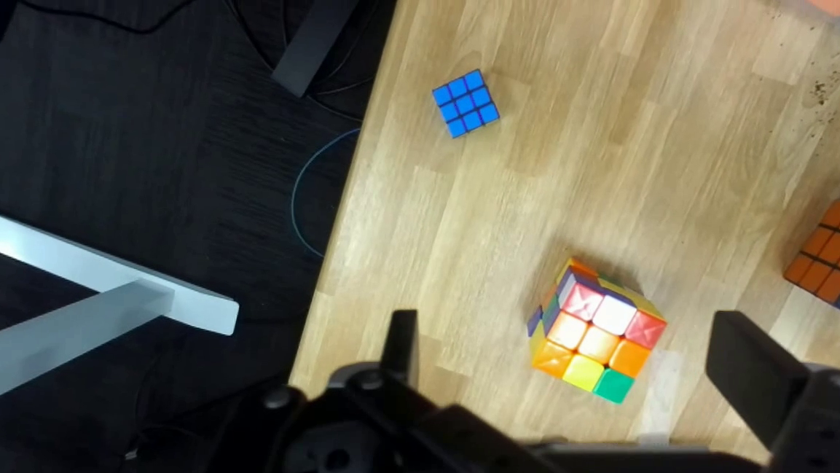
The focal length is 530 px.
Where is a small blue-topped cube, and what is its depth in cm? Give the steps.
Pixel: (461, 97)
Edge pixels: (441, 115), (489, 93)
Span in pixels = √((489 - 441)² + (115 - 93)²) = 53 px
Actual span ≈ 2.9 cm
Distance = focal length × actual span / span in pixels = 530 × 2.9 / 53 = 29.0 cm
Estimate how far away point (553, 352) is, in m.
0.293
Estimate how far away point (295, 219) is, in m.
1.149
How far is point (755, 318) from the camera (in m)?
0.338
